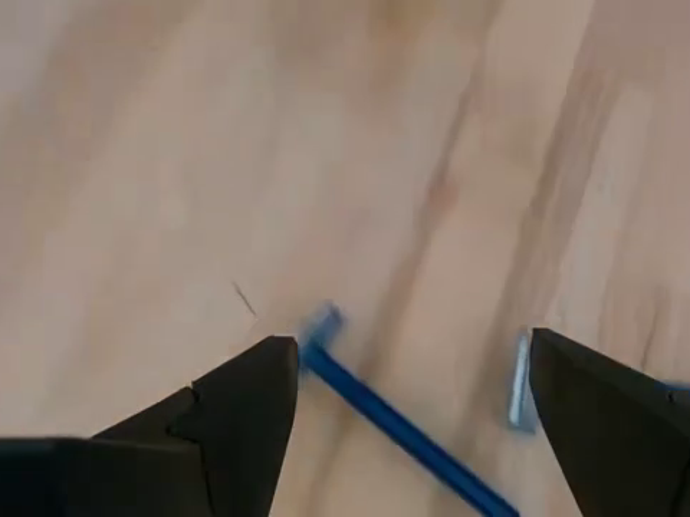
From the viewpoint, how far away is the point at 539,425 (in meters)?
0.197

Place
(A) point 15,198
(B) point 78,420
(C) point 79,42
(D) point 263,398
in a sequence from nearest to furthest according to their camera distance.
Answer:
1. (D) point 263,398
2. (B) point 78,420
3. (A) point 15,198
4. (C) point 79,42

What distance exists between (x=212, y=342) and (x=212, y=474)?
146mm

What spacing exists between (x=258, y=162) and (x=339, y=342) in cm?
9.4

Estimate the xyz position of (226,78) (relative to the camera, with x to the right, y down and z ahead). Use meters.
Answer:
(-0.059, -0.090, 0.236)

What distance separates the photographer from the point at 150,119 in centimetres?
22.7

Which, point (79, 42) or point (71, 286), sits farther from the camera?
point (79, 42)

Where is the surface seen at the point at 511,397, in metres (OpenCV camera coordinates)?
(0.073, 0.061, 0.200)

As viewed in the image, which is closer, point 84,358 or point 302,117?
point 84,358

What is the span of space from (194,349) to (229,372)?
129 mm

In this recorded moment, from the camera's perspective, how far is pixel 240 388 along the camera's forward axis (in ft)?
0.243

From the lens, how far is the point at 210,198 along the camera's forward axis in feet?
0.718

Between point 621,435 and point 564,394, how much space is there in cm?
1.7

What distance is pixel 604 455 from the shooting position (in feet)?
0.245

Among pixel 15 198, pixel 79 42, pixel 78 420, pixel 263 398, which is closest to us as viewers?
pixel 263 398

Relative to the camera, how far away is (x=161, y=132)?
22.6cm

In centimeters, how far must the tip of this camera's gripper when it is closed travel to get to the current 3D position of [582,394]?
3.9

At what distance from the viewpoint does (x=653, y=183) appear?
23.6 centimetres

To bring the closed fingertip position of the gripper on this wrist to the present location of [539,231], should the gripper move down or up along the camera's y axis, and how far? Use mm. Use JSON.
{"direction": "up", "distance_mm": 33}

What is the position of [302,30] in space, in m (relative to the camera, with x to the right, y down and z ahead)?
(-0.022, -0.120, 0.247)

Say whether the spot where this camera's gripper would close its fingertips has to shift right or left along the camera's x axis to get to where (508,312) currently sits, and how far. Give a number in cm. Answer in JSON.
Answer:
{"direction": "right", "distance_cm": 6.0}

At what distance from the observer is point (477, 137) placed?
0.777 feet

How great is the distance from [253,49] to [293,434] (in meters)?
0.188

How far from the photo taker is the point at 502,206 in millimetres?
228

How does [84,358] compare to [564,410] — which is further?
[84,358]

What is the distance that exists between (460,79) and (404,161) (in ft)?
0.193

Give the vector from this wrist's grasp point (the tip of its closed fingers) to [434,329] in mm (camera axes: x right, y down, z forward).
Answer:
(25, 12, 101)
